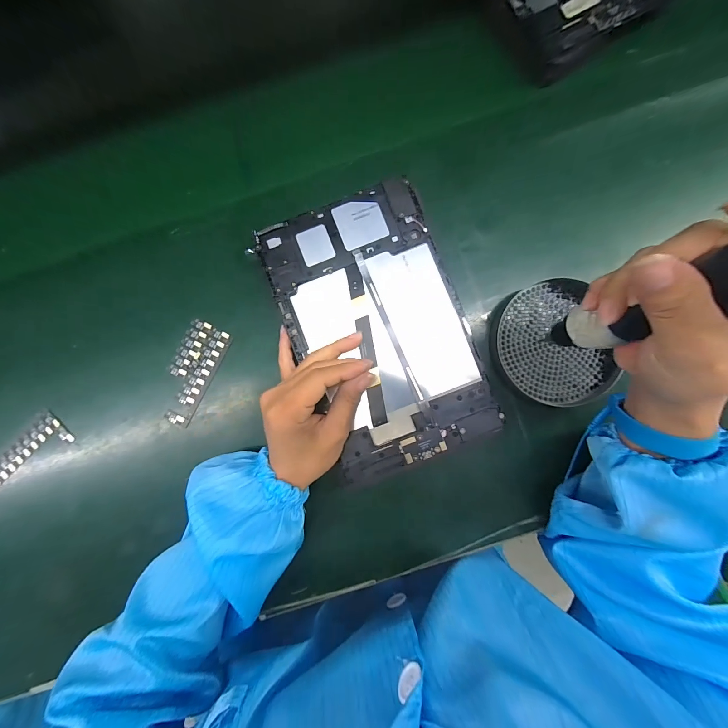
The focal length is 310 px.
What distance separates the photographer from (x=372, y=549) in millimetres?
312

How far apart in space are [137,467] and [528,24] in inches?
22.09

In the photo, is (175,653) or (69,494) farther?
(69,494)

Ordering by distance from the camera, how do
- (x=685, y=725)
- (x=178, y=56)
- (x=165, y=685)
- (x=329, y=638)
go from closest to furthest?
1. (x=685, y=725)
2. (x=165, y=685)
3. (x=329, y=638)
4. (x=178, y=56)

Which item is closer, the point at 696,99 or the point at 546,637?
the point at 546,637

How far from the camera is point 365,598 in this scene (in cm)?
31.2

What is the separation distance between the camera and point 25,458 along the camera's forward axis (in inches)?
11.81

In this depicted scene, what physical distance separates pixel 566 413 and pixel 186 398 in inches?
14.31

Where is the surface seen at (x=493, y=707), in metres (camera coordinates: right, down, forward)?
(0.072, 0.191, 0.171)

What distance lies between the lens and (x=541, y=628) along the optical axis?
229mm

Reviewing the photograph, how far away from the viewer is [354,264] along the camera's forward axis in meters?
0.273

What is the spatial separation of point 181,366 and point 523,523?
35.8 cm

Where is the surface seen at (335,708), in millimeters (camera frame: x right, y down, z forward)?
(-18, 211, 188)

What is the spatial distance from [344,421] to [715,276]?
223 millimetres

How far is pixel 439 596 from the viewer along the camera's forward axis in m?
0.247

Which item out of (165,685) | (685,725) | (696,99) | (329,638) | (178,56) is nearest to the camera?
(685,725)

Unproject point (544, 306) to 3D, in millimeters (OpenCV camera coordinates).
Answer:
(167, -54, 285)

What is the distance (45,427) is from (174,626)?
9.04 inches

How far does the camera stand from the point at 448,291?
0.273m

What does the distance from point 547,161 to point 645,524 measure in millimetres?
312

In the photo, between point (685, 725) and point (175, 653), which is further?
point (175, 653)

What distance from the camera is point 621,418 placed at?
235 mm

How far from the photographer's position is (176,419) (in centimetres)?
29.6
